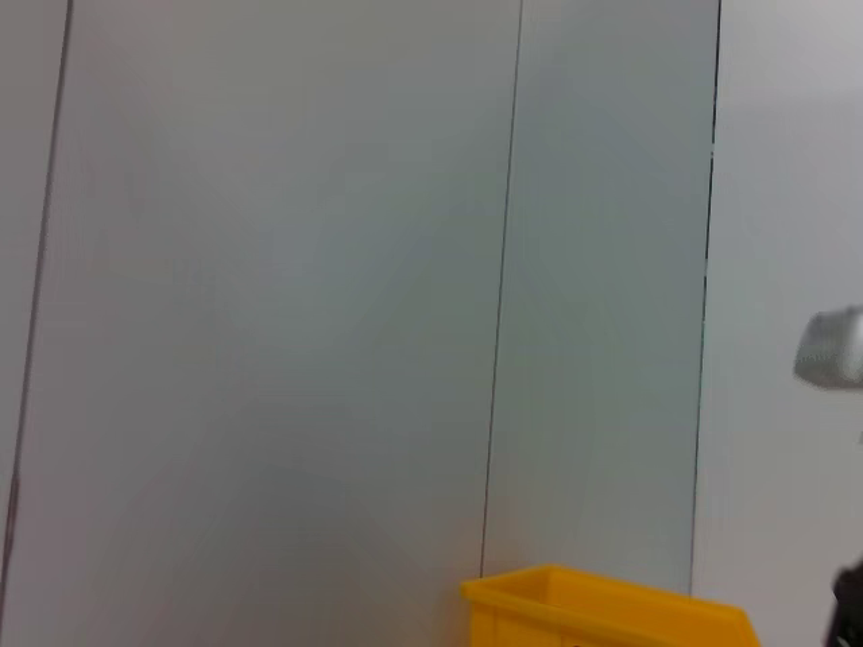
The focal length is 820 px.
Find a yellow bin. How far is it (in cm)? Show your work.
Location: (561, 623)
Endpoints: (472, 606), (731, 606)
Apparent size = 731 - 472 = 259 px
True size ≈ 21.2 cm
Distance from the camera = focal length × true size / apparent size = 820 × 21.2 / 259 = 67.1 cm
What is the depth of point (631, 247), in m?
0.938
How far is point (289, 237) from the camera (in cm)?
59.6
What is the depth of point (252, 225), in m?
0.574
